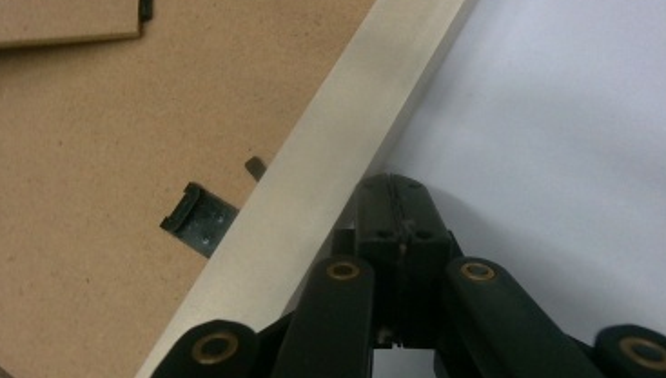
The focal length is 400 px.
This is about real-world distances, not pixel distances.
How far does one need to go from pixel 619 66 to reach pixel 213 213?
128mm

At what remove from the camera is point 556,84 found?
0.389ft

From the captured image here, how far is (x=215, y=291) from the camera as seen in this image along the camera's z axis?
3.72 inches

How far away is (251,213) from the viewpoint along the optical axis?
99 millimetres

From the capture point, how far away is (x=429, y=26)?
0.351 feet

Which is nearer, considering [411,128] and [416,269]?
[416,269]

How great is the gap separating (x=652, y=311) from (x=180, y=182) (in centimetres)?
12.8

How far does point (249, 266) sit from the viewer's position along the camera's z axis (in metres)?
0.095

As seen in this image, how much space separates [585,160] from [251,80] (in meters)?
0.099

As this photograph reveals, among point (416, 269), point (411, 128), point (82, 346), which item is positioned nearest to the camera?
point (416, 269)

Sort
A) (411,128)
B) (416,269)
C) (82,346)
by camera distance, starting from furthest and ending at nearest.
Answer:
(411,128) > (82,346) > (416,269)

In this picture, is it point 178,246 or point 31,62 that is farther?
point 31,62

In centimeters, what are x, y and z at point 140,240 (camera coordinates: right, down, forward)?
(-5.0, 1.4, 10.5)

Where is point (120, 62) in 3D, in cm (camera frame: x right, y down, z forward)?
(-6.4, -3.8, 12.2)

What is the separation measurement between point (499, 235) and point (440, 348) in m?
0.045

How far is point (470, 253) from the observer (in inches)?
4.24

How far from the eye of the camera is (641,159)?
0.109m

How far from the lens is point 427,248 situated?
7.3cm

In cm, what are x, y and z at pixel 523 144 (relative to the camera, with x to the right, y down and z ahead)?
(5.6, -1.3, 11.5)

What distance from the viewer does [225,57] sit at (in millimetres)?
117
